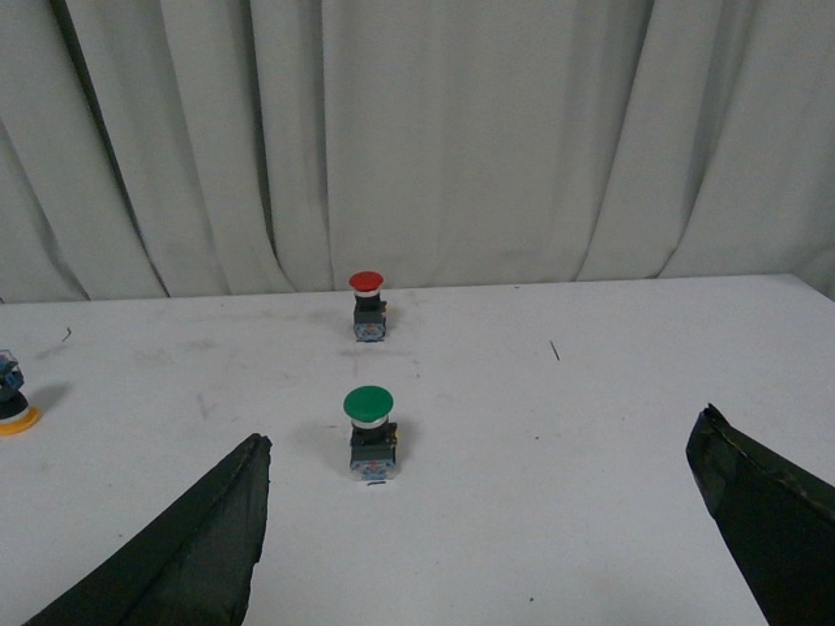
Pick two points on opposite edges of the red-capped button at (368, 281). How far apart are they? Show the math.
Actual span ≈ 3.6 cm
Edge pixels: (350, 281), (382, 281)
Span in pixels = 382 − 350 = 32 px
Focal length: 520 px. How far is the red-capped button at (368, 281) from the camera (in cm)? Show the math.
Distance from the camera = focal length × actual span ÷ span in pixels = 520 × 3.6 ÷ 32 = 58.5 cm
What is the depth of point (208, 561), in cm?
7.6
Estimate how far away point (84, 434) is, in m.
0.483
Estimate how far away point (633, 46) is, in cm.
54.7
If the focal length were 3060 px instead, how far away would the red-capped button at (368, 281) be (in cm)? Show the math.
Distance from the camera = focal length × actual span ÷ span in pixels = 3060 × 3.6 ÷ 32 = 344.2 cm
